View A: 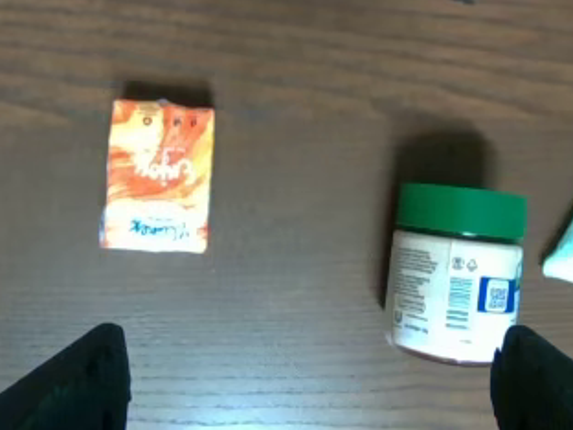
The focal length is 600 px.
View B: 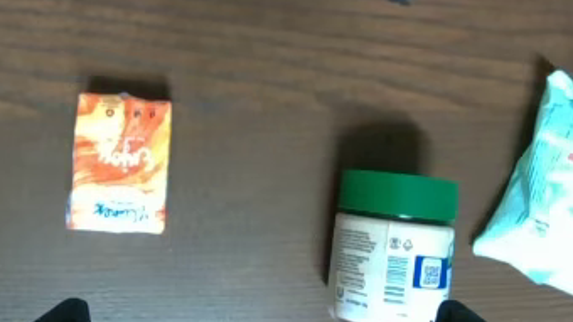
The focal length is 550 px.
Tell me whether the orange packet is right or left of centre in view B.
Left.

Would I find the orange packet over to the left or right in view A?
Left.

